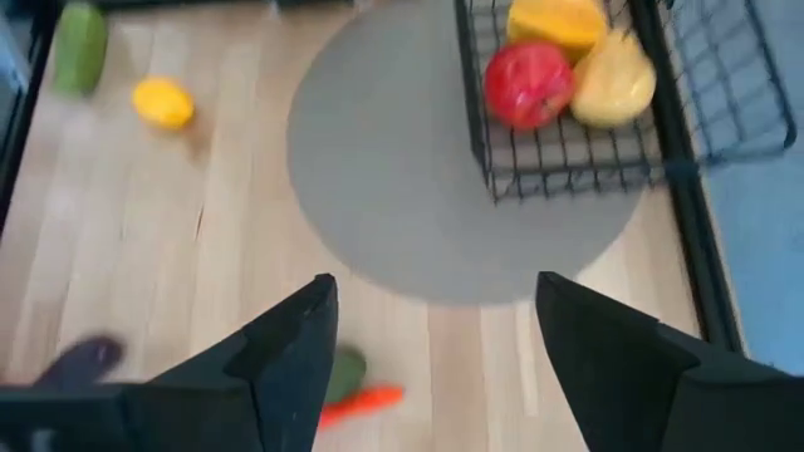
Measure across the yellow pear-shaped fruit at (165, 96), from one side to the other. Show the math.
Actual size ≈ 5.0 cm
Edges: (153, 123), (173, 82)
Size in pixels = √((173 − 153)² + (123 − 82)²) = 46 px
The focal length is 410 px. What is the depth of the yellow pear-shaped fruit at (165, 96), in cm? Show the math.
Depth = focal length × actual size / size in pixels = 410 × 5.0 / 46 = 44.6 cm
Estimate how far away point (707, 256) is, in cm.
36.2
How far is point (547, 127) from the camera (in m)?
0.422
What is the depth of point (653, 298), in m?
0.364
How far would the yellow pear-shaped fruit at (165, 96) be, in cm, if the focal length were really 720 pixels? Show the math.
Depth = focal length × actual size / size in pixels = 720 × 5.0 / 46 = 78.3 cm
